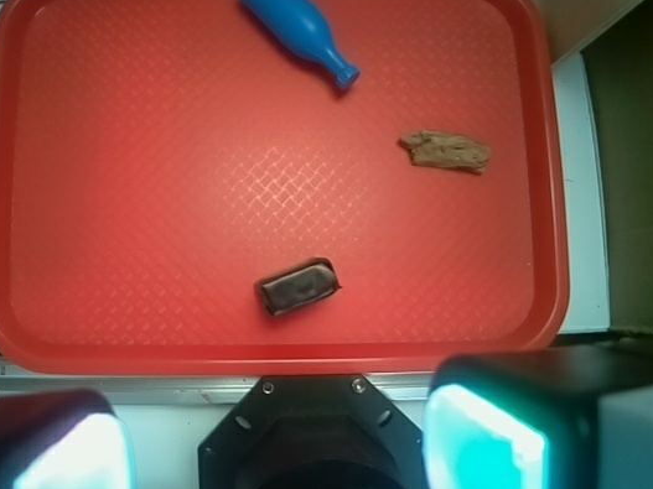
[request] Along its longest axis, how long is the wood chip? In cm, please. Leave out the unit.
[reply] 6.5
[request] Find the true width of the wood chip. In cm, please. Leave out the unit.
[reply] 2.6
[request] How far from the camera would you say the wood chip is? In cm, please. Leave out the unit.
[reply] 29.2
